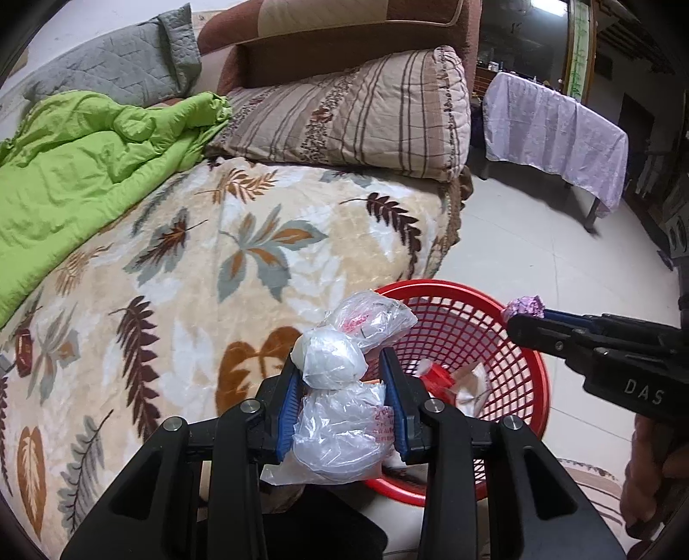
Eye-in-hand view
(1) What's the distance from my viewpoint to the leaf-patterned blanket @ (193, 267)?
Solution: About 282 millimetres.
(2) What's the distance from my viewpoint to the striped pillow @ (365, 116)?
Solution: About 407 millimetres.
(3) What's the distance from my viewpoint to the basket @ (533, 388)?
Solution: About 186 millimetres.
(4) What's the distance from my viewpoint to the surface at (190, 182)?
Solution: About 458 millimetres.
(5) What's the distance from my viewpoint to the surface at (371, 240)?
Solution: About 320 millimetres.
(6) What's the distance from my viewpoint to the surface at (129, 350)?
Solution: About 201 millimetres.
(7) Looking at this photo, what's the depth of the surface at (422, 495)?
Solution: About 129 millimetres.
